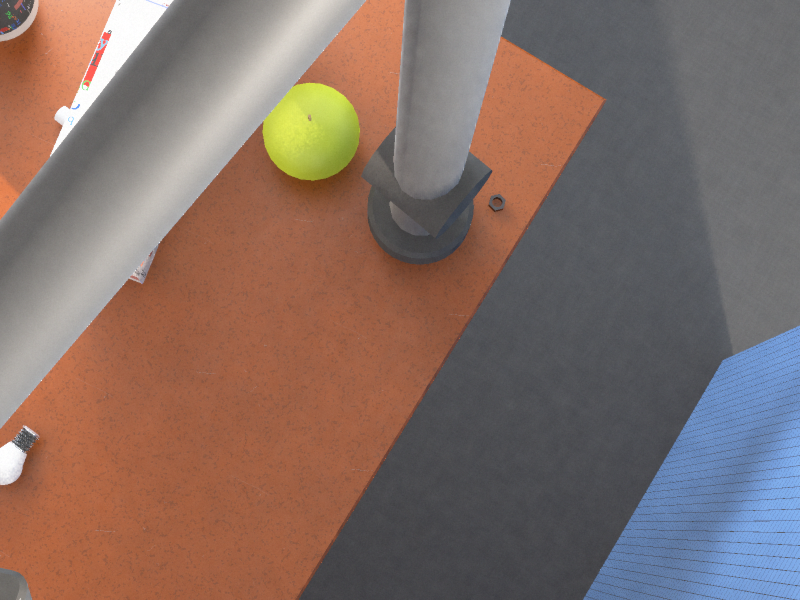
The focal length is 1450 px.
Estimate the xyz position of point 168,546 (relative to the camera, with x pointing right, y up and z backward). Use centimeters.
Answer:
(-18.7, -19.9, -116.7)

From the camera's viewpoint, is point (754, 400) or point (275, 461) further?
point (754, 400)

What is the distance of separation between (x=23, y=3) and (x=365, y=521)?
0.866 meters

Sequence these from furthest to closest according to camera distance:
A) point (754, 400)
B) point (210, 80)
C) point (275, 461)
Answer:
point (754, 400) → point (275, 461) → point (210, 80)

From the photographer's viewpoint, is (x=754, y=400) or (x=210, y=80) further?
(x=754, y=400)

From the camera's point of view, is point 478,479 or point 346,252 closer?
point 346,252

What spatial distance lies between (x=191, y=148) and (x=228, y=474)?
706 millimetres

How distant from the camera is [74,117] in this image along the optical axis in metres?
1.015

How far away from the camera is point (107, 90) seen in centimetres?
51.2

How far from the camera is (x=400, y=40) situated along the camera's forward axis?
4.059ft

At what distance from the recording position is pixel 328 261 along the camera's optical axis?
1206mm

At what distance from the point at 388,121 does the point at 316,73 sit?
0.243 feet

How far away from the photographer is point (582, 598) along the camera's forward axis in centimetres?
182.1

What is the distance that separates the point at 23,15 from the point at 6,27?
0.057 feet

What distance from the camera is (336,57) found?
123.3cm

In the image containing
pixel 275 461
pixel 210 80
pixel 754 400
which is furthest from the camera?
pixel 754 400

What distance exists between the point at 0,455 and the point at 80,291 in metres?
0.660

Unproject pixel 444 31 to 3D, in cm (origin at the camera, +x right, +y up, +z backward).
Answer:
(2.1, 12.7, -68.3)

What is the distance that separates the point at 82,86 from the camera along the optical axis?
101.8cm

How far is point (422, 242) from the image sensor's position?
3.855 ft

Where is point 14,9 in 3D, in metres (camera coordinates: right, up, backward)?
(-0.315, 0.237, -1.183)

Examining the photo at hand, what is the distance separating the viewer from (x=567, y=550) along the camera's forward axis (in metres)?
1.829

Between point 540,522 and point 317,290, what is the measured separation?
2.420ft
